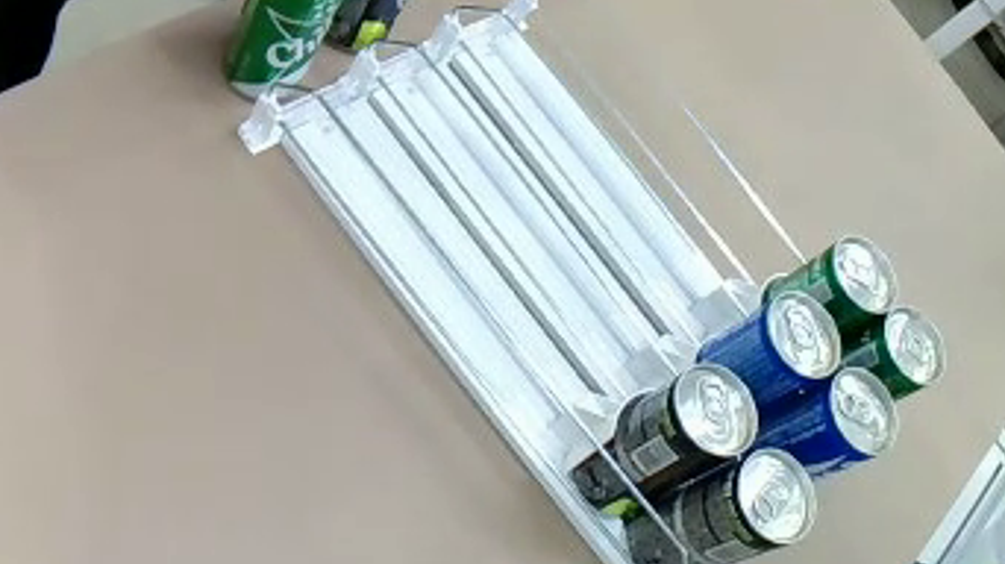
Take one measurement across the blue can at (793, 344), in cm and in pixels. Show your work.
True span ≈ 5.8 cm
Opposite edges: (745, 378), (830, 320)
Apparent span = √((830 - 745)² + (378 - 320)²) = 103 px
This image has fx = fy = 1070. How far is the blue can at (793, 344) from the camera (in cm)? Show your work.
Distance from the camera = focal length · true span / apparent span = 1070 · 5.8 / 103 = 60.3 cm
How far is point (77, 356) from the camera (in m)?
0.498
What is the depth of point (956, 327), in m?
0.899
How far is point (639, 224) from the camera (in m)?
0.733
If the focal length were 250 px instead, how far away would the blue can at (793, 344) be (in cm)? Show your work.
Distance from the camera = focal length · true span / apparent span = 250 · 5.8 / 103 = 14.1 cm
